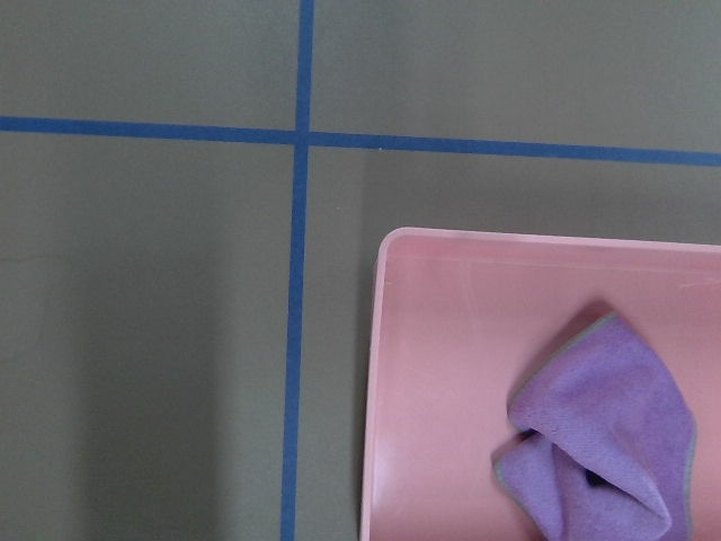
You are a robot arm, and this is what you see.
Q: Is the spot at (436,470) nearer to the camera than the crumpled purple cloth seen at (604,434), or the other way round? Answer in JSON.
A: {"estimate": "crumpled purple cloth seen at (604,434)"}
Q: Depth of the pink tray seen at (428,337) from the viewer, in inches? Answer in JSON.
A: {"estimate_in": 14.8}
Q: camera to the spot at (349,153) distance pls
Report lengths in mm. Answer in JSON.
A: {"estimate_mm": 374}
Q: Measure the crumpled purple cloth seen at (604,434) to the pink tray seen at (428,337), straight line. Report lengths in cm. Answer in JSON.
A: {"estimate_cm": 12.7}
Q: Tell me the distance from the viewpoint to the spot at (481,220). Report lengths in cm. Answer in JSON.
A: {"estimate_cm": 38.2}
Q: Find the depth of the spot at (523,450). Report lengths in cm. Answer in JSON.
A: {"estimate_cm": 36.5}
